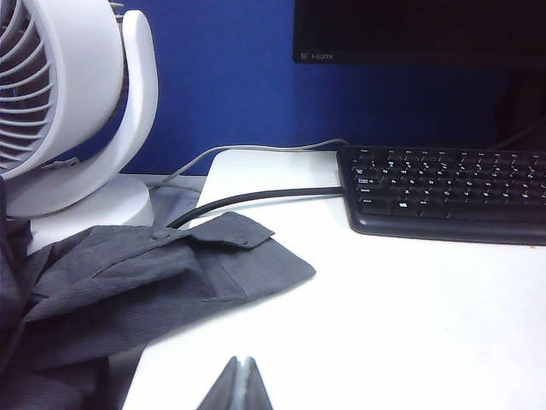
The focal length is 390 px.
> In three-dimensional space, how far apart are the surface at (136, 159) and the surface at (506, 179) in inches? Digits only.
19.3
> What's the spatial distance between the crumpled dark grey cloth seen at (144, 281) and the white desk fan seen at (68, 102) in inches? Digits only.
6.1
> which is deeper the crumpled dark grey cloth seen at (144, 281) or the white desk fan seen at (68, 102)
white desk fan
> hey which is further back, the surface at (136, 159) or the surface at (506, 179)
surface at (136, 159)
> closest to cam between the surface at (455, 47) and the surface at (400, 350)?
surface at (400, 350)
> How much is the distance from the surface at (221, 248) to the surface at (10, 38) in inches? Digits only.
8.0
